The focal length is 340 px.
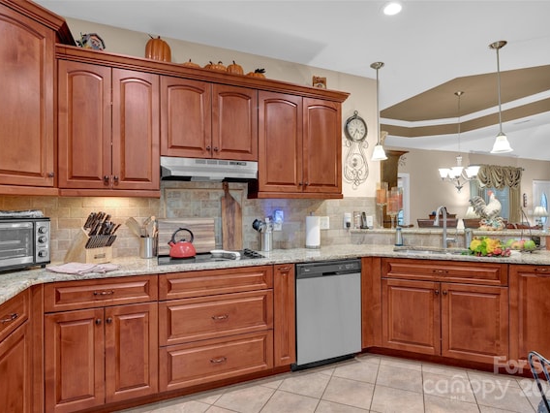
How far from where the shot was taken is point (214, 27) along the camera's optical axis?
2.78 m

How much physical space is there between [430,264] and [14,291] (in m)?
2.74

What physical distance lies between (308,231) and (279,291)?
32.0 inches

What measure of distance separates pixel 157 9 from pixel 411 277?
9.50 feet

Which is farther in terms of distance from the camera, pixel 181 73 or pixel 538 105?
pixel 538 105

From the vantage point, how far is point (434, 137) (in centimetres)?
754

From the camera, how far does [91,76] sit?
7.67ft

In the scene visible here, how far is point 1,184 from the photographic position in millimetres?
1938

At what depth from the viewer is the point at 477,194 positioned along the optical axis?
928cm

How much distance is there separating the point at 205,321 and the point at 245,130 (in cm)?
152

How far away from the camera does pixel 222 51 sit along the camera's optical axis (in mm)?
3127

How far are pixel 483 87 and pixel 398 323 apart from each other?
3794mm

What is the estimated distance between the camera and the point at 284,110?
2962 millimetres

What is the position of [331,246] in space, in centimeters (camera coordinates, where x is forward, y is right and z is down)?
(341, 58, 41)

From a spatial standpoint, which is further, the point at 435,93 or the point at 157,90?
the point at 435,93

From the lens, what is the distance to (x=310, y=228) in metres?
3.19

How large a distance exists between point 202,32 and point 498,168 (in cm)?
960

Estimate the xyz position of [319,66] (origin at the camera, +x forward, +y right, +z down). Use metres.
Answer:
(3.51, 0.46, -1.47)

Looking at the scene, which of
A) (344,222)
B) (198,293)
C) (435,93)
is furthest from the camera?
(435,93)

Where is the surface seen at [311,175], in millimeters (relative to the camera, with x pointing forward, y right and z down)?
(3064, 335, -280)

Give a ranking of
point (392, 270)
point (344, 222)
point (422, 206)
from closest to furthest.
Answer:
point (392, 270), point (344, 222), point (422, 206)

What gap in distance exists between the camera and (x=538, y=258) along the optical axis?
2454 millimetres
